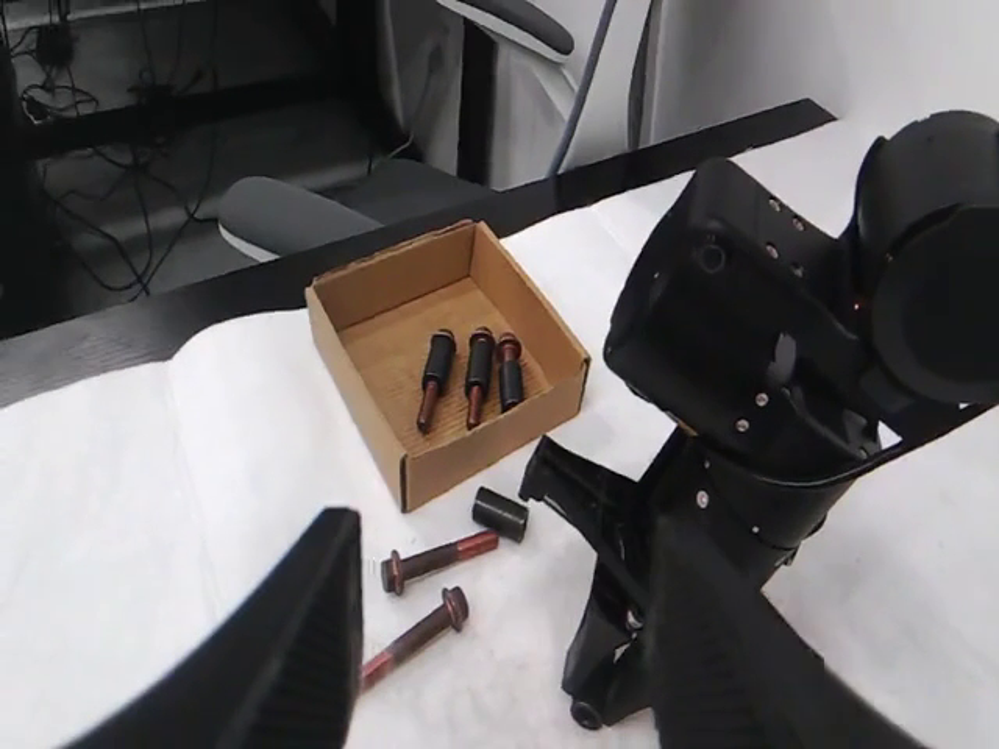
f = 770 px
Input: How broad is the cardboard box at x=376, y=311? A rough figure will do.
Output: The breadth of the cardboard box at x=376, y=311 is about 14 cm.
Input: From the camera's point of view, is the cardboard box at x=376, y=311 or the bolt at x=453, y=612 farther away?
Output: Comparing the bolt at x=453, y=612 with the cardboard box at x=376, y=311, the object at greater depth is the cardboard box.
